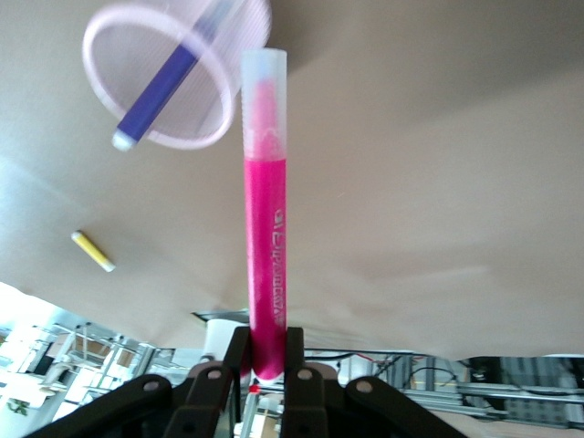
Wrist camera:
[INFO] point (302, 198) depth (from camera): 0.417 metres
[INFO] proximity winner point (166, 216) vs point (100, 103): Point (100, 103)
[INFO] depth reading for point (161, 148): 0.398 metres
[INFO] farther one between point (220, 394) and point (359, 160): Point (359, 160)
